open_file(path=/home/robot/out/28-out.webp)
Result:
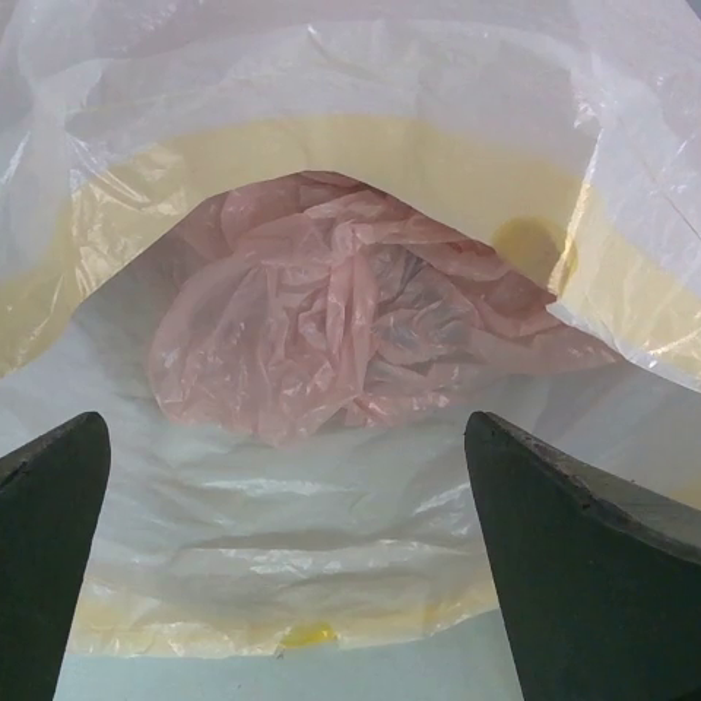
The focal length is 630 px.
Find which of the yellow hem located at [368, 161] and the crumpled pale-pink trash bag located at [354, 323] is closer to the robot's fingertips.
The nearer one: the yellow hem.
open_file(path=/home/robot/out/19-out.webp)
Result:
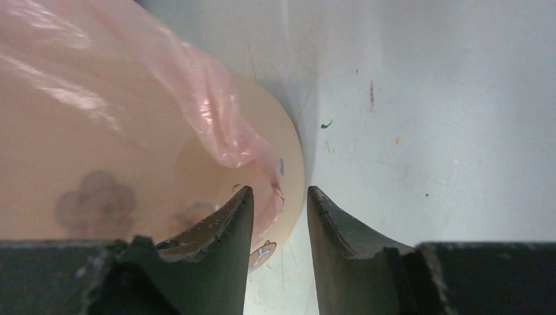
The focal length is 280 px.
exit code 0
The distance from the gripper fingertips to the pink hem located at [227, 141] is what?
3.7 cm.
